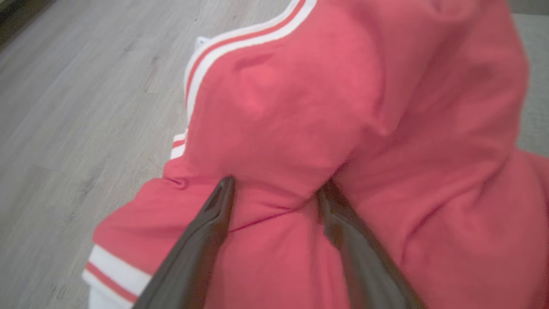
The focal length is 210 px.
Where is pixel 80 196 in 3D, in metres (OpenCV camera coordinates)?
(-0.545, 0.092, 0.568)

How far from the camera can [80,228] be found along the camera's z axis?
1.721ft

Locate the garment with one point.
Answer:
(300, 107)

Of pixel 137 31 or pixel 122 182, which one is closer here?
pixel 122 182

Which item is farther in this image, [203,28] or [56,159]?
[203,28]

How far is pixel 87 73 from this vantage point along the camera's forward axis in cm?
79.2

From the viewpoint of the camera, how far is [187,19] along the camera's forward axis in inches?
33.52

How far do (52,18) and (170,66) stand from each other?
40.12 inches

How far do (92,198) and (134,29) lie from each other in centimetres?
74.6

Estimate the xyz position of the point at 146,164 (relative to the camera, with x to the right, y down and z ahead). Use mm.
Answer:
(-364, 2, 587)

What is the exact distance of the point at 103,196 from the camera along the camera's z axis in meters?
0.56

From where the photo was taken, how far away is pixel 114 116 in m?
0.68

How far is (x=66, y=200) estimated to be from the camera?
1.865ft

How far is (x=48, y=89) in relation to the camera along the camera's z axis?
0.79 m

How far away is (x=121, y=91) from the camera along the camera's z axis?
72.1 cm

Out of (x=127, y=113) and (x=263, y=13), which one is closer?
(x=127, y=113)

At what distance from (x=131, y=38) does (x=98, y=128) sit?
0.45 meters

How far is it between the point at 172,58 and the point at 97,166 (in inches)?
17.85
